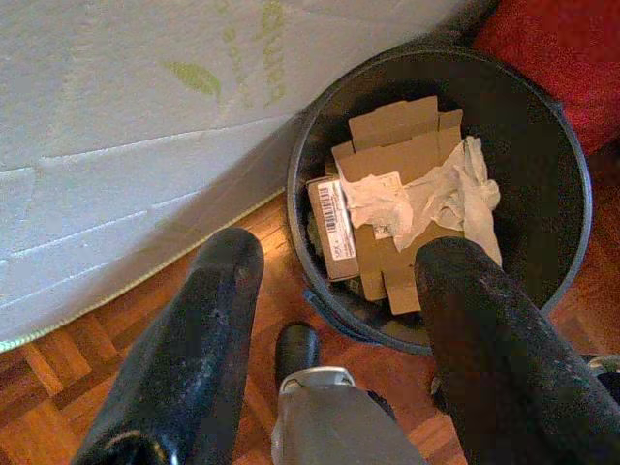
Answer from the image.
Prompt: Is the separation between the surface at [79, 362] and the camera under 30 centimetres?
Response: No

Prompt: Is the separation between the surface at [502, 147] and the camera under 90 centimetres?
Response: Yes

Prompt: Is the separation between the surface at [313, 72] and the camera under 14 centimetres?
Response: No

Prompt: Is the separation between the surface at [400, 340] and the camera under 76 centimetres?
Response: Yes

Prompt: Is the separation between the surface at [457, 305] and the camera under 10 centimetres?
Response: Yes

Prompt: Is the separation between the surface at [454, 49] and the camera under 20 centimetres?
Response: No

